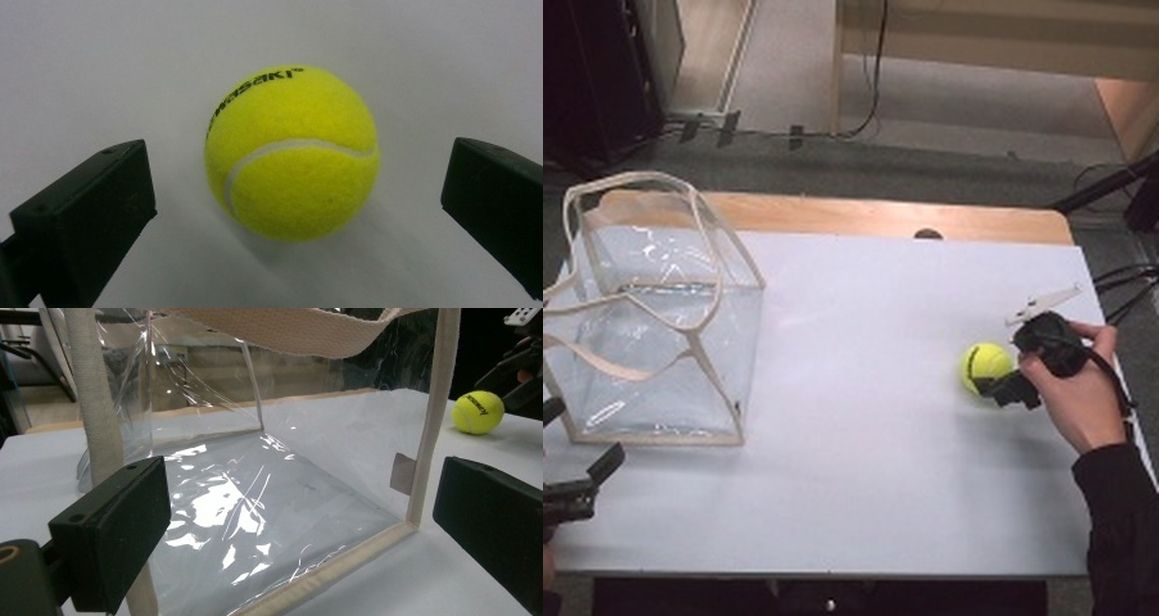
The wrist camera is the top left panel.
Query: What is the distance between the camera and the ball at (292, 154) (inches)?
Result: 3.4 in
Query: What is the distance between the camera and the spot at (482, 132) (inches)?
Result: 5.9 in
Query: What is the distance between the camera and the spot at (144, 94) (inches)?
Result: 6.2 in
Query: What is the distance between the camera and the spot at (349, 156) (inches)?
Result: 3.5 in
